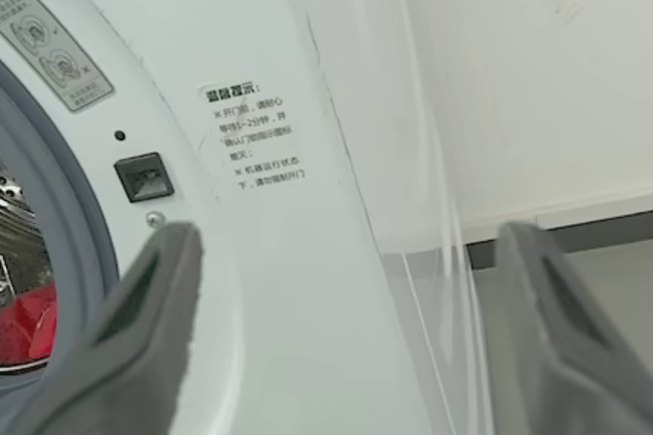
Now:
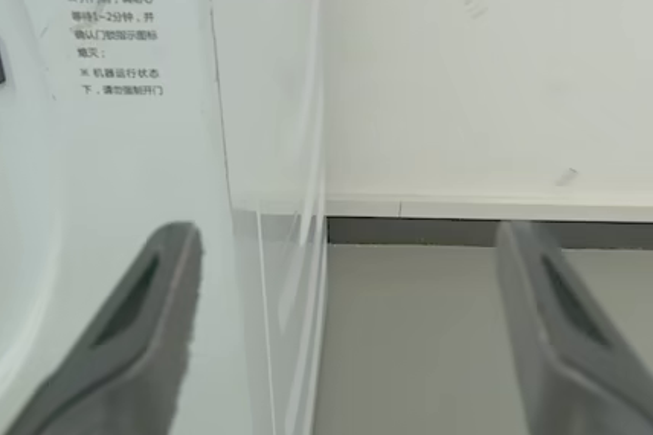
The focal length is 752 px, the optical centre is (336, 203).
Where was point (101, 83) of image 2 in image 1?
[253, 177]
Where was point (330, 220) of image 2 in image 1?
[470, 247]
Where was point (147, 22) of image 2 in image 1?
[281, 120]
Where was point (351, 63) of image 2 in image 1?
[457, 95]
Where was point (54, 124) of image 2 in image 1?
[221, 220]
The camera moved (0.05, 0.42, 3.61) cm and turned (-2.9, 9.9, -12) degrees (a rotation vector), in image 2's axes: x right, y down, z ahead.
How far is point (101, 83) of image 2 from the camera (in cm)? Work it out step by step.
In image 1: (253, 177)
Lens distortion: small
Corrected for the turn = (253, 177) rotated by (2.9, -9.9, 12) degrees = (130, 106)
Parallax in x = 130 - 101 = 29 px
Pixels from centre = 130 - 336 = -206 px
Depth = (focal length * move right - pixels from centre * move ahead) / parallax = (752 * 0.05 - (-206) * 3.61) / 29 = (37.6 - (-743.66)) / 29 = 781.26 / 29 = 26.9 cm
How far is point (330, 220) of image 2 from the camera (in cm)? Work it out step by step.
In image 1: (470, 247)
Lens distortion: small
Corrected for the turn = (470, 247) rotated by (2.9, -9.9, 12) degrees = (332, 222)
Parallax in x = 332 - 330 = 2 px, too small to triangulate
Depth ~ 101.6 cm
